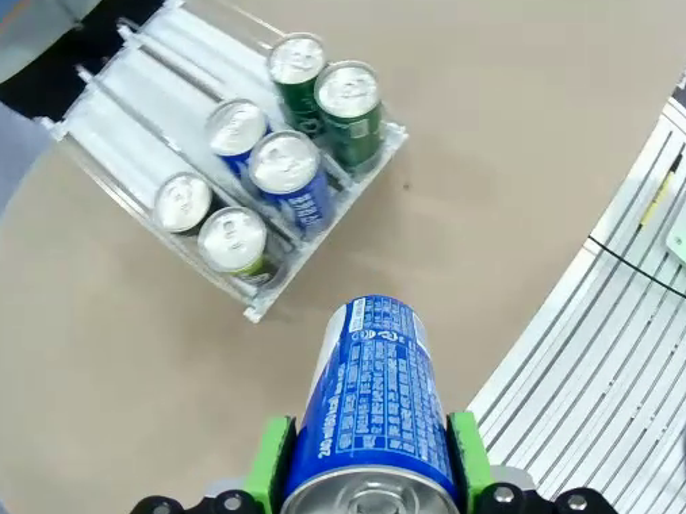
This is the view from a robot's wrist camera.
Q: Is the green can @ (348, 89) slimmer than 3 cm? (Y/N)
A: N
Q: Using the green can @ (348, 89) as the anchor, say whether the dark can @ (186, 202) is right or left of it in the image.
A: Left
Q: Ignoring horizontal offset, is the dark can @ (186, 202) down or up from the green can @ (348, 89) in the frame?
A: Down
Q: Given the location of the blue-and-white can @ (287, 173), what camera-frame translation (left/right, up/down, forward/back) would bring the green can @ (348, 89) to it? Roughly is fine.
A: Left: 4 cm / down: 7 cm / back: 1 cm
